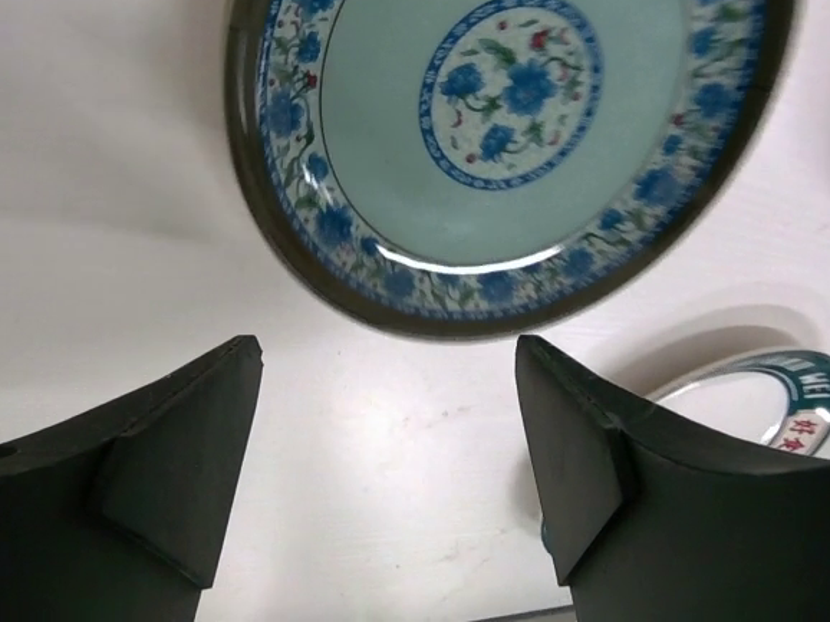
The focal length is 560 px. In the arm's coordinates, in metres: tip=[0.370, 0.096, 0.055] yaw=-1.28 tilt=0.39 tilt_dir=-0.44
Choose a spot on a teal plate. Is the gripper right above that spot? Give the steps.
Teal plate: pixel (483, 122)
Spot straight below the gripper: (369, 306)
Offset right in the image: about 0.037 m
Offset up in the image: about 0.046 m
Image right, in the arm's axes = (cos(yaw), sin(yaw)) = (cos(-1.28), sin(-1.28)) = (0.287, -0.958)
Image up, in the arm's axes = (-sin(yaw), cos(yaw)) = (0.958, 0.287)
Move = offset right * image right + offset up * image up = 0.037 * (0.287, -0.958) + 0.046 * (0.958, 0.287) = (0.055, -0.022) m
New position = tip + move = (0.370, 0.096) + (0.055, -0.022) = (0.425, 0.074) m
Length of the move = sqrt(0.055^2 + (-0.022)^2) = 0.059 m
Lined up (within 0.02 m)? 0.059 >= 0.02, so no
